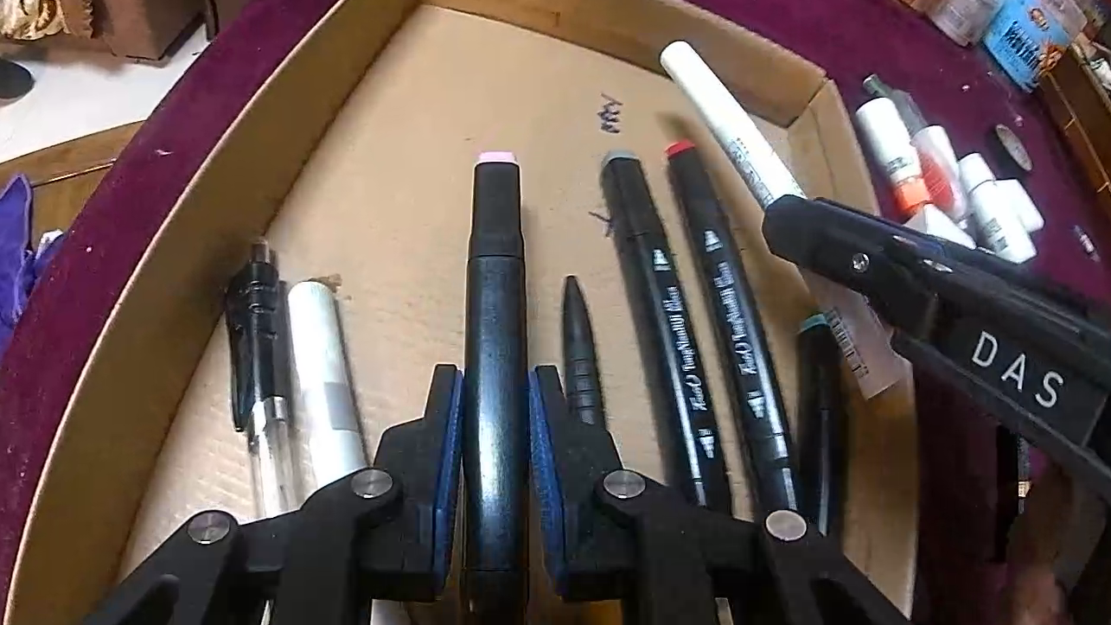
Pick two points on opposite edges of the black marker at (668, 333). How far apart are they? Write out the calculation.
Real span: about 1.5 cm
Edge pixels: (638, 340), (691, 328)
Span in pixels = sqrt((691 - 638)^2 + (340 - 328)^2) = 54 px
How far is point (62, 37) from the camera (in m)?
1.096
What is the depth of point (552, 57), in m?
0.226
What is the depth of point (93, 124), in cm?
104.6
